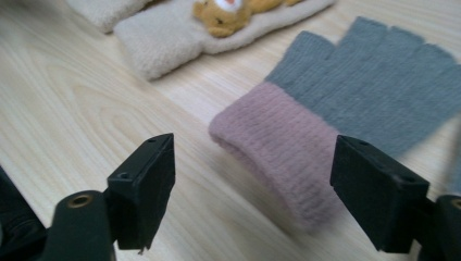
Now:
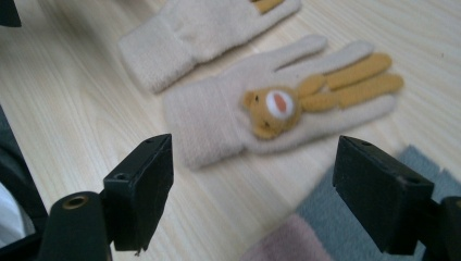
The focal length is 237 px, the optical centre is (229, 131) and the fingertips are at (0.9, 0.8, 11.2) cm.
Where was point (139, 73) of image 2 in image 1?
[88, 13]
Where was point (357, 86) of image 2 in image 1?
out of view
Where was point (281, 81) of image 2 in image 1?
out of view
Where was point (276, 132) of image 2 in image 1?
[231, 29]
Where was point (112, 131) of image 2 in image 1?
[65, 71]
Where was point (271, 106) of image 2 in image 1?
[219, 1]
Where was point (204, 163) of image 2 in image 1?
[164, 67]
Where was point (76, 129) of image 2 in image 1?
[25, 79]
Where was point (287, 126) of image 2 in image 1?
[240, 21]
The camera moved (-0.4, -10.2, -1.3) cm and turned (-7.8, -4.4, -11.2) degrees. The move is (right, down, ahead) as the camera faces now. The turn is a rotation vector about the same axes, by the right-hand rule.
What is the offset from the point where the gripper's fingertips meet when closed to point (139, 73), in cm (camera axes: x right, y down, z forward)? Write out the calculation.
Same point in image 1: (88, 13)
Lens distortion: small
With the camera's turn undone = (88, 13) rotated by (7.8, 4.4, 11.2) degrees = (130, -50)
Shift in y = -50 − 73 = -123 px
Pixels from centre = -50 − 131 = -181 px
Depth = (focal length × move down − pixels from centre × move ahead) / shift = (237 × (-10.2) − (-181) × (-1.3)) / (-123) = (-2417.4 − 235.3) / (-123) = -2652.7 / (-123) = 21.6 cm
Right of the camera = (x − centre x) × depth / focal length = (139 − 229) × 21.6 / 237 = -8.2 cm
Down from the camera = (y − centre y) × depth / focal length = (73 − 131) × 21.6 / 237 = -5.3 cm
From the fingertips = (right, down, depth) − fingertips = (-8.2, -5.3, 21.6) − (0.9, 0.8, 11.2) = (-9.1, -6.1, 10.4) cm
If I closed now, would that point be between the fingertips? no
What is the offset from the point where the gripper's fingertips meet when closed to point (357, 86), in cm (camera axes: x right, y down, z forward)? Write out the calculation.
Same point in image 1: out of view, so can't triangulate
Depth by eye ≈ 19.9 cm
Right of the camera = (x − centre x) × depth / focal length = (357 − 229) × 19.9 / 237 = 10.7 cm
Down from the camera = (y − centre y) × depth / focal length = (86 − 131) × 19.9 / 237 = -3.8 cm
From the fingertips = (right, down, depth) − fingertips = (10.7, -3.8, 19.9) − (0.9, 0.8, 11.2) = (9.8, -4.6, 8.7) cm
If I closed now, would that point be between the fingertips? no
